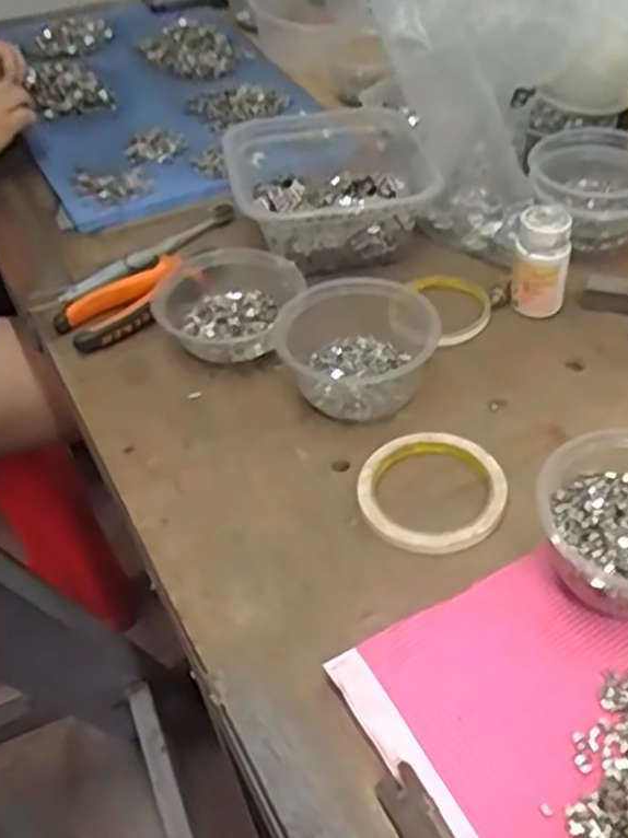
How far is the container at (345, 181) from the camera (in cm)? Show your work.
Endpoints: (230, 188), (441, 188)
Real span ≈ 19.2 cm
Span in pixels = 441 − 230 = 211 px
Focal length ≈ 840 px
Distance from the camera = focal length × real span / span in pixels = 840 × 19.2 / 211 = 76.4 cm
